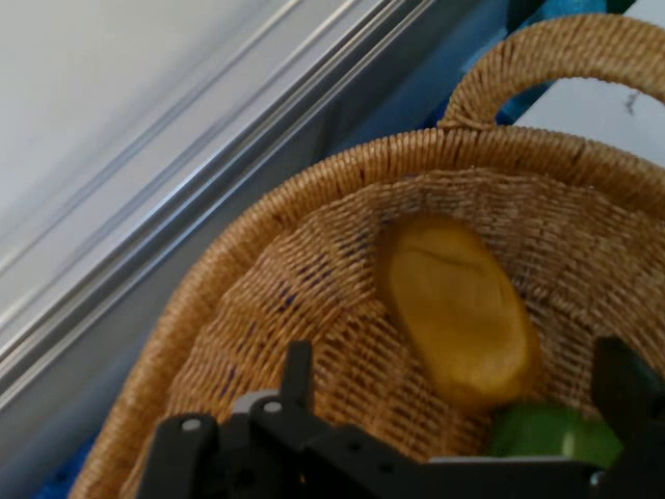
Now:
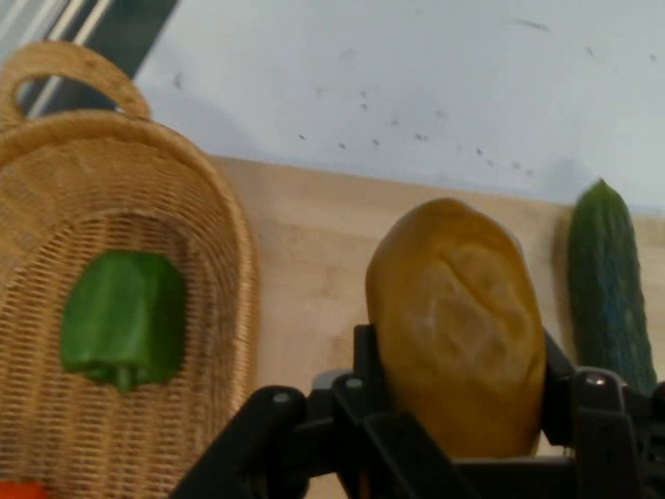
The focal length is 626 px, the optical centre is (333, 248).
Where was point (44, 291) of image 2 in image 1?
[381, 366]
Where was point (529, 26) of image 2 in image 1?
out of view
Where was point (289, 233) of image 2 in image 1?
out of view
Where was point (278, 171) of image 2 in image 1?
out of view
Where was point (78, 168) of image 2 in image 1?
[504, 212]
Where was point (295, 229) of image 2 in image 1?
out of view
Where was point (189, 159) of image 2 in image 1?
out of view
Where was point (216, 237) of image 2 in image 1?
out of view
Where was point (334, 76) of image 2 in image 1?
out of view
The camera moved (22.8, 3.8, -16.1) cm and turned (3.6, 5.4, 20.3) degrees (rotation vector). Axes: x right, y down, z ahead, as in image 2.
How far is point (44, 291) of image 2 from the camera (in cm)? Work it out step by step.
In image 1: (381, 366)
Lens distortion: small
Corrected for the turn = (381, 366) rotated by (-3.6, -5.4, -20.3) degrees = (368, 392)
Parallax in x = 368 - 44 = 324 px
Pixels from centre = 368 - 333 = 35 px
Depth = (focal length · move right - pixels from centre · move ahead) / parallax = (626 · 22.8 - 35 · (-16.1)) / 324 = (14272.8 - (-563.5)) / 324 = 14836.3 / 324 = 45.8 cm
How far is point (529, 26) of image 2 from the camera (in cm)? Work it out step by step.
In image 1: out of view, so can't triangulate
Depth ≈ 48.6 cm
